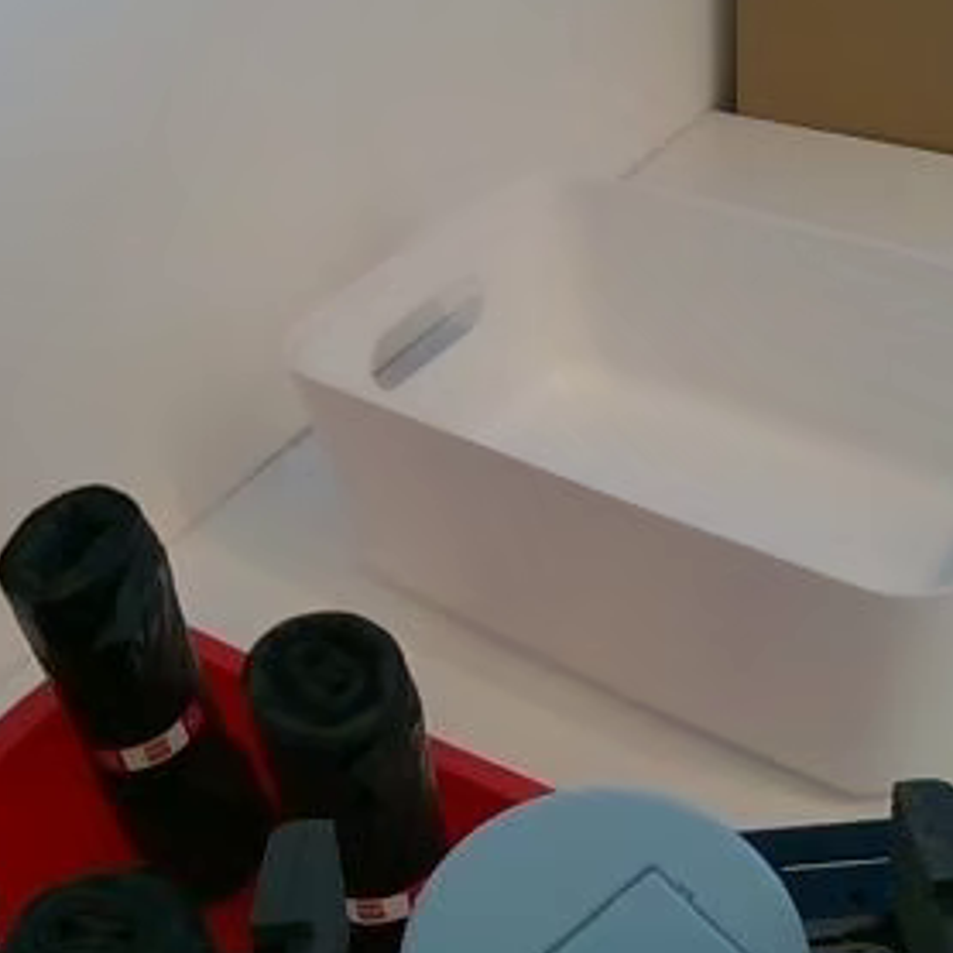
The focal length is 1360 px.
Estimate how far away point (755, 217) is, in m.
0.604
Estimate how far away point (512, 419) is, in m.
0.680
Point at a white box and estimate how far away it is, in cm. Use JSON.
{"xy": [728, 457], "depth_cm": 65.0}
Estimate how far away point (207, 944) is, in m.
0.288
